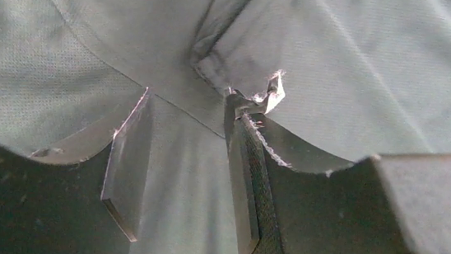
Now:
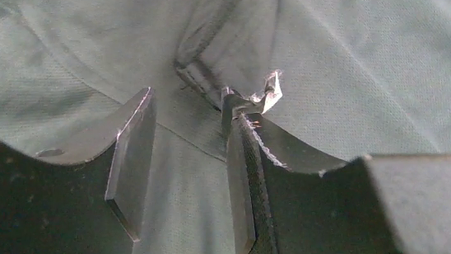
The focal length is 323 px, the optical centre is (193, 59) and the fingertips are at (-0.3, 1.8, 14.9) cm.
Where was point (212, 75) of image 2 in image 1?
[225, 64]
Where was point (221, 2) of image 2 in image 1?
out of view
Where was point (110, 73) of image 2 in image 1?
[129, 53]
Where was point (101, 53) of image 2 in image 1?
[121, 32]
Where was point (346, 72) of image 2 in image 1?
[348, 65]
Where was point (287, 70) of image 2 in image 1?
[296, 60]
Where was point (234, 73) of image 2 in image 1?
[246, 63]
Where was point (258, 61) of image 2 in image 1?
[270, 51]
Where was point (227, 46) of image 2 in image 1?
[243, 35]
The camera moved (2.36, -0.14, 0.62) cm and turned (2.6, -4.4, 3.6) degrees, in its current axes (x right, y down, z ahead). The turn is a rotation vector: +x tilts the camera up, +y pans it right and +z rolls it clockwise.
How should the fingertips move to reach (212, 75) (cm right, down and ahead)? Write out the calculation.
Match in image 1: (225, 64)
Lens distortion: small
Without the rotation = (225, 64) rotated by (-2.6, 4.4, -3.6) degrees = (251, 76)
Disparity in x = 251 - 212 = 39 px
Pixels from centre = 251 - 193 = 58 px
Depth = (focal length * move right - pixels from centre * move ahead) / disparity = (323 * 2.36 - 58 * 0.62) / 39 = (762.28 - 35.96) / 39 = 726.32 / 39 = 18.6 cm
Right of the camera = (x - centre x) * depth / focal length = (212 - 193) * 18.6 / 323 = 1.1 cm
Down from the camera = (y - centre y) * depth / focal length = (75 - 59) * 18.6 / 323 = 0.9 cm
From the fingertips = (right, down, depth) - fingertips = (1.1, 0.9, 18.6) - (-0.3, 1.8, 14.9) = (1.4, -0.9, 3.7) cm
Between the fingers? no
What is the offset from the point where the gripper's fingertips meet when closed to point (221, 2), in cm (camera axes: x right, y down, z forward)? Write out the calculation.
Match in image 1: out of view, so can't triangulate
Estimated depth ≈ 17.7 cm
Right of the camera = (x - centre x) * depth / focal length = (221 - 193) * 17.7 / 323 = 1.5 cm
Down from the camera = (y - centre y) * depth / focal length = (2 - 59) * 17.7 / 323 = -3.1 cm
From the fingertips = (right, down, depth) - fingertips = (1.5, -3.1, 17.7) - (-0.3, 1.8, 14.9) = (1.8, -4.9, 2.8) cm
Between the fingers? no
